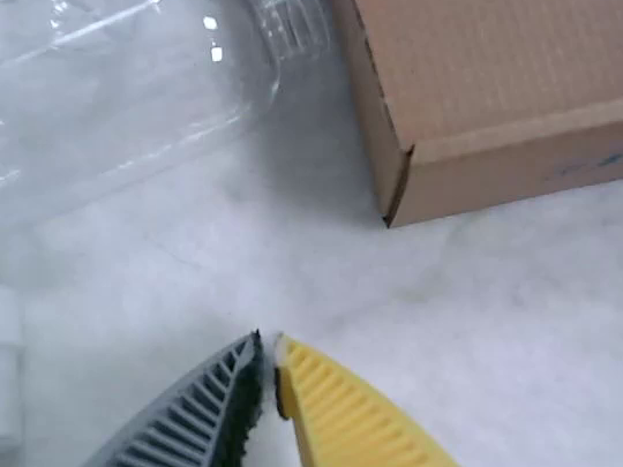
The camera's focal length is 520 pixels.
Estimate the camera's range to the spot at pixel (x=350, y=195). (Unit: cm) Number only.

14.5

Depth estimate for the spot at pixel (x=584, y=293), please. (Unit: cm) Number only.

13.7

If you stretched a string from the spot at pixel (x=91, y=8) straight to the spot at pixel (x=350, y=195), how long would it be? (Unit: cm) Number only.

9.9

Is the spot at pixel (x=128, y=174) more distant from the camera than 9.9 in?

no

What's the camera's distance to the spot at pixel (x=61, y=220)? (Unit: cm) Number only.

14.7

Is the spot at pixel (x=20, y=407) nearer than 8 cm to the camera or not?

no

